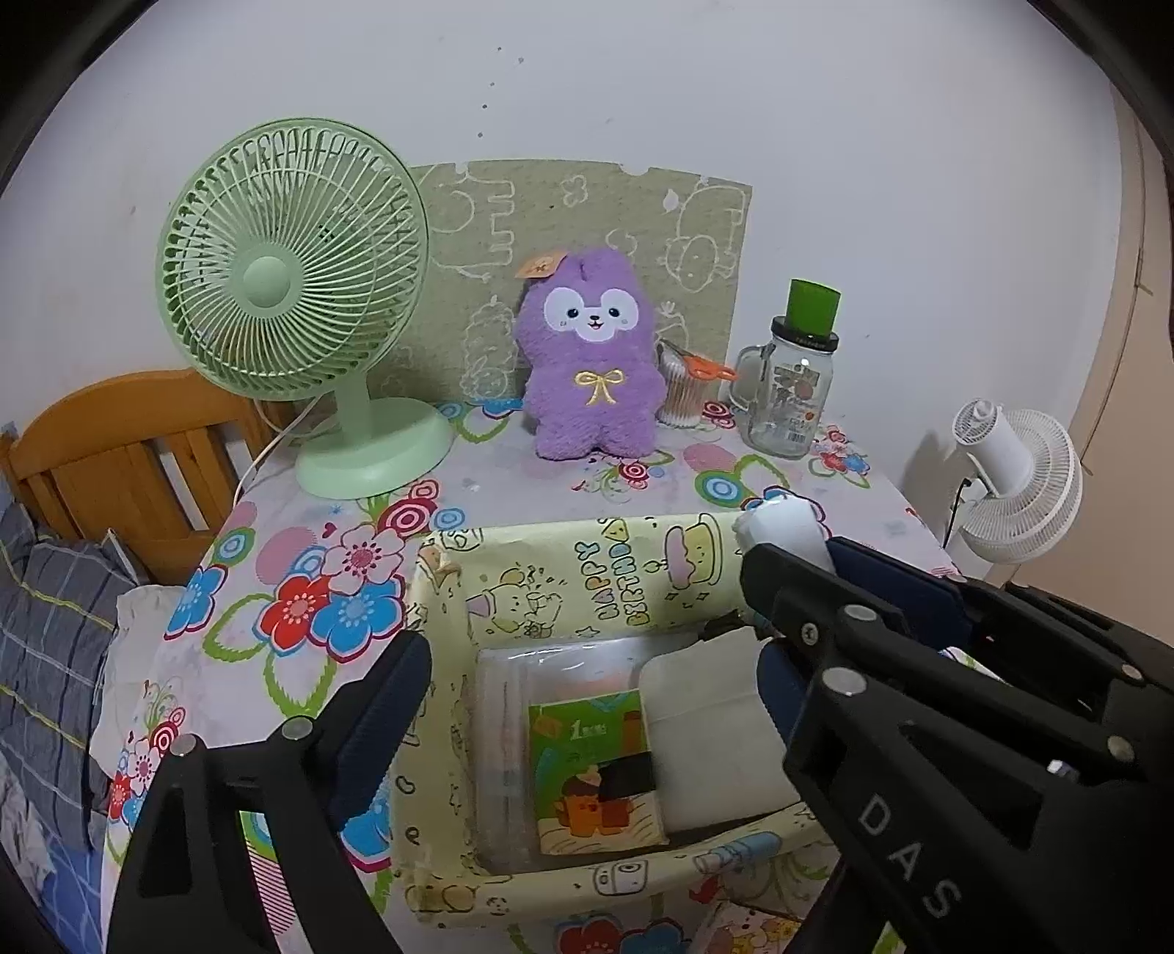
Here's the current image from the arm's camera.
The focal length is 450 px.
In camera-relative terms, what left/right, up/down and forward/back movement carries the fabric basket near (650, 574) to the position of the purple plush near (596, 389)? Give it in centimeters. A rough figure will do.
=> 3 centimeters left / 14 centimeters up / 17 centimeters forward
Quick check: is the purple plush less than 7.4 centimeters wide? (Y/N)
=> N
